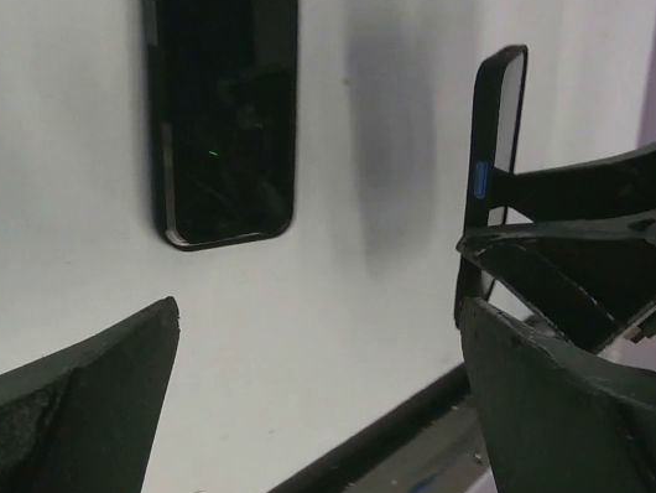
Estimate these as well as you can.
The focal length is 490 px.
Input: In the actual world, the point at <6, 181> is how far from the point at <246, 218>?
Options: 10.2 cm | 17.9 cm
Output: 10.2 cm
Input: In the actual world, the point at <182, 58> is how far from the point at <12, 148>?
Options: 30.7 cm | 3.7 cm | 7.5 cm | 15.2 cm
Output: 7.5 cm
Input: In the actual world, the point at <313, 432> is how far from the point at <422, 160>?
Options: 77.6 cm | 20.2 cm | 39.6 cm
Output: 20.2 cm
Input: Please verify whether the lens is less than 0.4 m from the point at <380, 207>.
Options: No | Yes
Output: Yes
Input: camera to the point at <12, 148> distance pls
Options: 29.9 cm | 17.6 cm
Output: 17.6 cm
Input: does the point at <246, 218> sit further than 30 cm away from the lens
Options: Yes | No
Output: No
